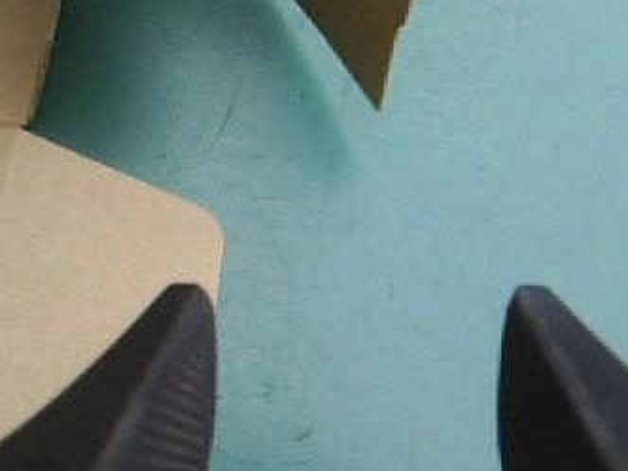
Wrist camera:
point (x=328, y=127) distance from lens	44.9cm
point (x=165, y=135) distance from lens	44.0cm
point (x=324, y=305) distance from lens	42.4cm
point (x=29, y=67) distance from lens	44.0cm
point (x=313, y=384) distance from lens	41.4cm
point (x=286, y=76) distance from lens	45.4cm
